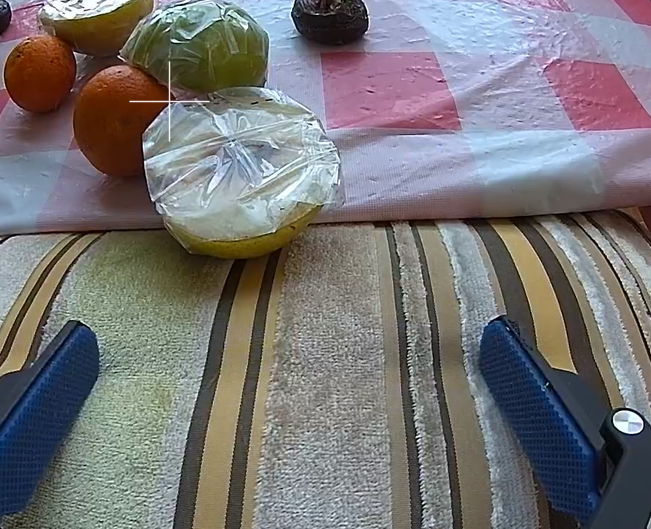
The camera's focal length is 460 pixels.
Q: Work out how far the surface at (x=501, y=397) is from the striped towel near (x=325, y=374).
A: ~4.2 cm
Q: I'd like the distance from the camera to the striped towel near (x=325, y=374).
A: ~10.7 cm
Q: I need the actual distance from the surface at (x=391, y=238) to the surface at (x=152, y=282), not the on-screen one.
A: ~7.6 cm
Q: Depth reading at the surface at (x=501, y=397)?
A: ~10.0 cm
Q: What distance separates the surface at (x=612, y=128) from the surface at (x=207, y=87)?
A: ~18.0 cm
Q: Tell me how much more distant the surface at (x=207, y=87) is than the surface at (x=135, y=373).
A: ~4.3 cm
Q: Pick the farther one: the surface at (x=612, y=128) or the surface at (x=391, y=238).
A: The surface at (x=612, y=128)
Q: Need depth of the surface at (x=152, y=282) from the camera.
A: ~12.9 cm
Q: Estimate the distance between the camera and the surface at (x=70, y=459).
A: ~8.5 cm
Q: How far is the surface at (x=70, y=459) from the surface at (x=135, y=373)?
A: ~2.8 cm
